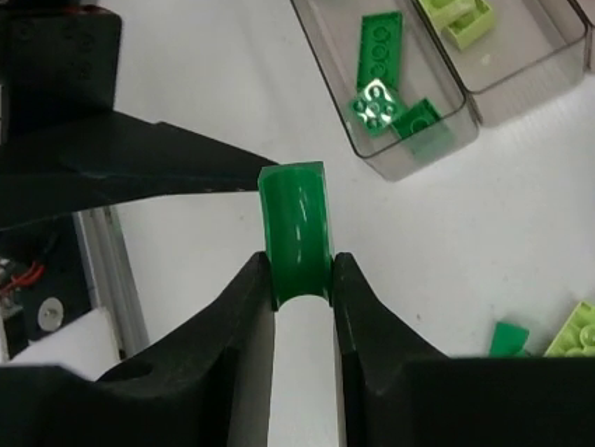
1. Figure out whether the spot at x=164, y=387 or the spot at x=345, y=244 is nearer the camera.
spot at x=164, y=387
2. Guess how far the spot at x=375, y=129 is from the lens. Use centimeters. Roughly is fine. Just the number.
39
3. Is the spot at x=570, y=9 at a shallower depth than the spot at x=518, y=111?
yes
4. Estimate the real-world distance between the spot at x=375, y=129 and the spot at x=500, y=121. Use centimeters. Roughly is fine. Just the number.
9
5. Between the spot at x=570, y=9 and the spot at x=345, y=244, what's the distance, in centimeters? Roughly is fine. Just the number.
21
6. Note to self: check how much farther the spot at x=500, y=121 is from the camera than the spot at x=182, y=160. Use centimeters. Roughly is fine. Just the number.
18
